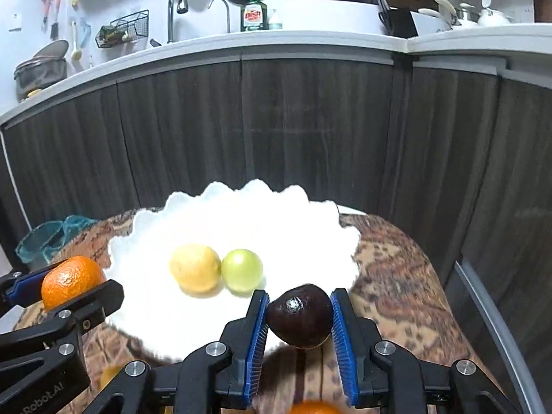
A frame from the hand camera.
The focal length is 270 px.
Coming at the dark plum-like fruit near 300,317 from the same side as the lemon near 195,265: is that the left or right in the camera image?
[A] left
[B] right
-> A
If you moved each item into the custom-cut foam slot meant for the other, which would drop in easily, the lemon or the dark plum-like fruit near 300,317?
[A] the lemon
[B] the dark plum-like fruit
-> B
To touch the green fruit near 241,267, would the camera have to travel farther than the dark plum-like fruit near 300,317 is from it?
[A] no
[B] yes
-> B
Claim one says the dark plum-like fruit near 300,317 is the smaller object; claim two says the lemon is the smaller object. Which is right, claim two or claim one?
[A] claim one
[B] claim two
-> A
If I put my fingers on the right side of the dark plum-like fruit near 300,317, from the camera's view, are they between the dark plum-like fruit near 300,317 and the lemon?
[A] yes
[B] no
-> B
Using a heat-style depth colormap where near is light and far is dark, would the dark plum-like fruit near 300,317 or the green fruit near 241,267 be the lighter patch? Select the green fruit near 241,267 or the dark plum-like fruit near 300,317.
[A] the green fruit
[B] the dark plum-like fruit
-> B
